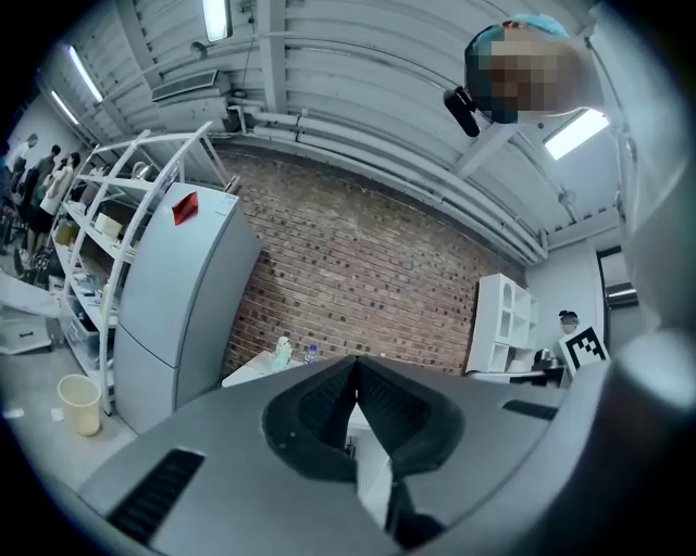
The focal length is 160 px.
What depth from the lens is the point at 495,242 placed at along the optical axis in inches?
70.06

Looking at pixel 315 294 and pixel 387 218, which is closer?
pixel 315 294

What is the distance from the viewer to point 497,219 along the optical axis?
4.819 feet

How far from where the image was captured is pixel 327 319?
1.219 m

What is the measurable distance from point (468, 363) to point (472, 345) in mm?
177

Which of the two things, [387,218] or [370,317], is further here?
[387,218]

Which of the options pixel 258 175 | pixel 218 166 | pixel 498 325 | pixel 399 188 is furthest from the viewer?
pixel 399 188

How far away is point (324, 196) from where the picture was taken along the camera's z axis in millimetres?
1411

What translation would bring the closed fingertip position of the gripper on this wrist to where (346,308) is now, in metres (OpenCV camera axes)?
(-0.038, 0.188, 1.152)

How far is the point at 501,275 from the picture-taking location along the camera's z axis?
128.7cm

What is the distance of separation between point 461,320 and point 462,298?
235 millimetres

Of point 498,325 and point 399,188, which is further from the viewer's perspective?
point 399,188

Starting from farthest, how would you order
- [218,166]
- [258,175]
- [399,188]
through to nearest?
[399,188] > [258,175] > [218,166]

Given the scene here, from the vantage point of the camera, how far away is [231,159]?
51.47 inches

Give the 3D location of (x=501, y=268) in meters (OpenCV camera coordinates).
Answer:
(2.020, -0.123, 1.741)

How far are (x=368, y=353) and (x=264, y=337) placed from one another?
0.799m

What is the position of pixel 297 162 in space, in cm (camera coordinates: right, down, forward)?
(-53.8, -118.2, 143.6)

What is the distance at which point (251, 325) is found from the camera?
1.100 meters

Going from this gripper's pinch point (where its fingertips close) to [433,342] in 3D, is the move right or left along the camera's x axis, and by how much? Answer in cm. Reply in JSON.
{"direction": "right", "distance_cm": 74.7}

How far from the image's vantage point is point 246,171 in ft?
4.312

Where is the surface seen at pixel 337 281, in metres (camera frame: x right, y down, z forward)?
(-0.099, 0.031, 1.287)

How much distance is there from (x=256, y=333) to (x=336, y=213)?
3.895 ft

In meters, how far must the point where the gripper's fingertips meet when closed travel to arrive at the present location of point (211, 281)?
0.892

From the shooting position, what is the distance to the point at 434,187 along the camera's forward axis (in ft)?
4.496

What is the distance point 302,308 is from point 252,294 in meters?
0.401

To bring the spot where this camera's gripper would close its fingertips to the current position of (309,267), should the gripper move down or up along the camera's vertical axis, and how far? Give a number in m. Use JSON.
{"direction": "up", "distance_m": 0.134}

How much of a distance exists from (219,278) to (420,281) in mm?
1498
